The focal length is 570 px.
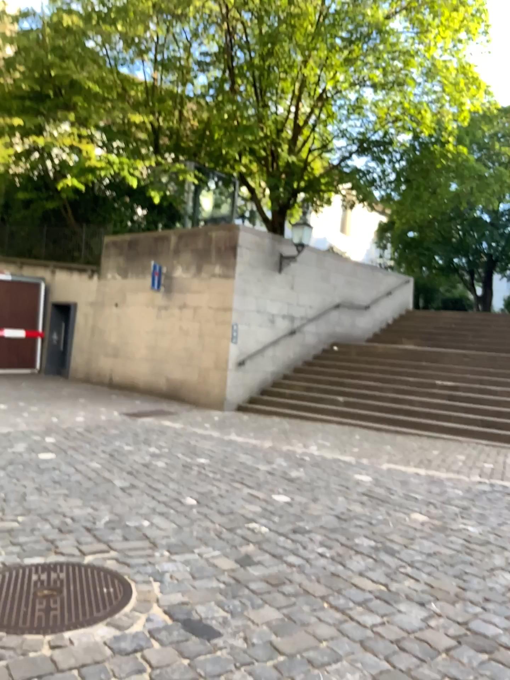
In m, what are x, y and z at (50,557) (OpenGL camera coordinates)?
(-1.16, -1.29, -3.27)

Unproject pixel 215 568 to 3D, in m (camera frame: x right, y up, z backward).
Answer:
(-0.22, -1.35, -3.27)

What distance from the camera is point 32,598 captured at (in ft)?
8.75

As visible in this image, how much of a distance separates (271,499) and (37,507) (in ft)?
6.01

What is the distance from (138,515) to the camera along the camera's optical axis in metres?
4.15

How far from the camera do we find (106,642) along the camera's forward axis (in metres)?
2.31

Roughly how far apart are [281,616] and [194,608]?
0.42 m

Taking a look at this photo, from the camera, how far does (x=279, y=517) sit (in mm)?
4305

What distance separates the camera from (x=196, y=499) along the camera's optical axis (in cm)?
466

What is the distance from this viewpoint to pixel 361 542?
3.83 meters

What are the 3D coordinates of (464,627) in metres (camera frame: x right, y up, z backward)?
(1.00, -1.39, -2.71)

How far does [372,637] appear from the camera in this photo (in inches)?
101

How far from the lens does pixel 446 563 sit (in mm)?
3529

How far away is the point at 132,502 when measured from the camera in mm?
4465
